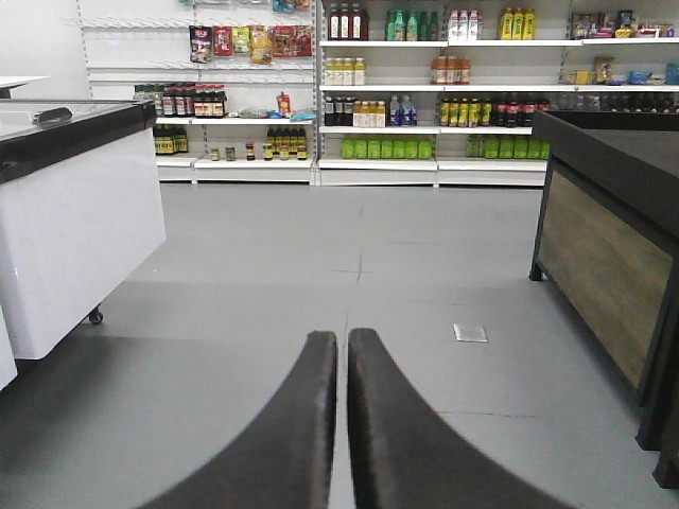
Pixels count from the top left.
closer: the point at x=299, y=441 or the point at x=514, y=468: The point at x=299, y=441
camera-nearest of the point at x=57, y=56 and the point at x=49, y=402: The point at x=49, y=402
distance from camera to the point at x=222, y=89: 406 cm
